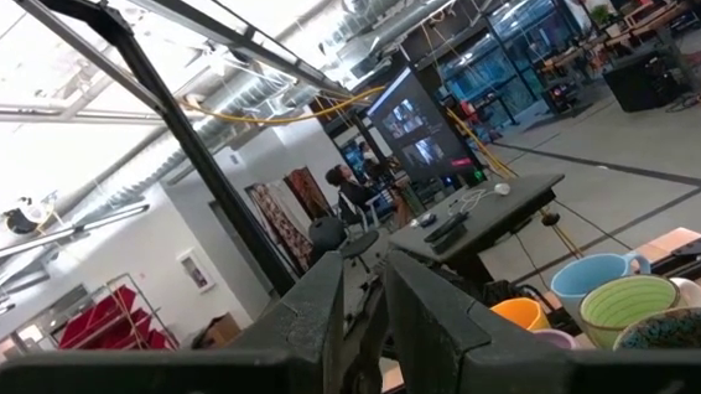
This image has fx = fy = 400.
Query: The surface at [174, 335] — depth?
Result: ~16.0 feet.
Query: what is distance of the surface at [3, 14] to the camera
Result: ~7.1 feet.
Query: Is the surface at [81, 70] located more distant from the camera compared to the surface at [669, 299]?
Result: Yes.
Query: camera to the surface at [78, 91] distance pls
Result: ~9.4 feet.
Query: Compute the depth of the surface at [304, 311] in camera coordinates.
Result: ~0.2 feet.
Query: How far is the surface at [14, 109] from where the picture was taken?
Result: ~8.4 feet.
